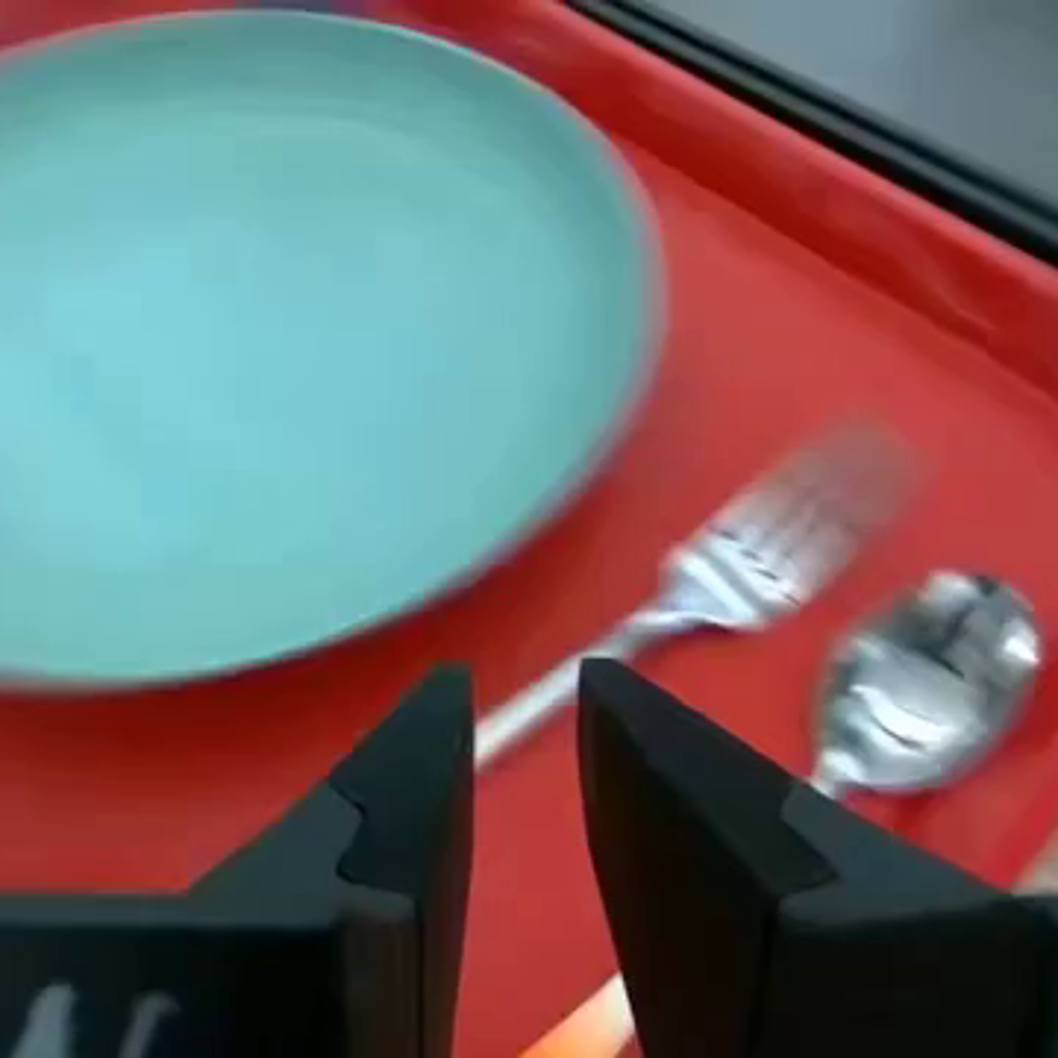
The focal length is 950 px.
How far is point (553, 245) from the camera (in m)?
0.26
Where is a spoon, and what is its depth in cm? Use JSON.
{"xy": [930, 680], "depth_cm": 19.3}
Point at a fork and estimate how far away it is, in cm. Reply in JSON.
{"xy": [780, 542], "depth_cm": 22.6}
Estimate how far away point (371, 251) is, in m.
0.29
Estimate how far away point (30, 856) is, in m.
0.19
